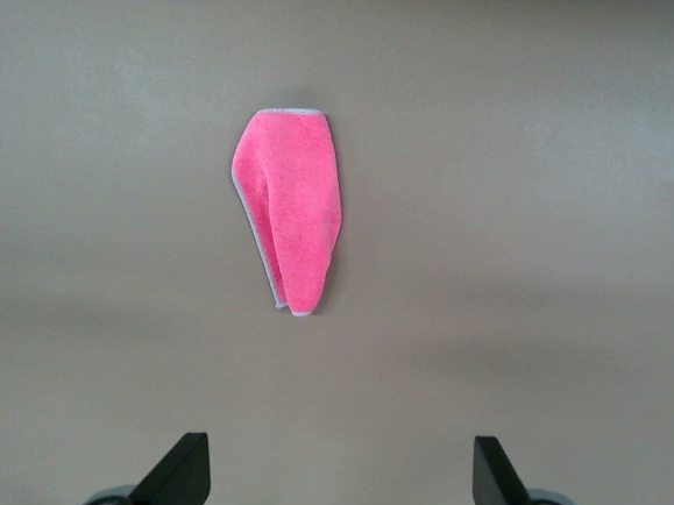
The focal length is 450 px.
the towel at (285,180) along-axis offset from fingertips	380mm.
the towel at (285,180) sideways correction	Left 90mm.
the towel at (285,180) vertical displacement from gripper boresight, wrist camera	Up 134mm.
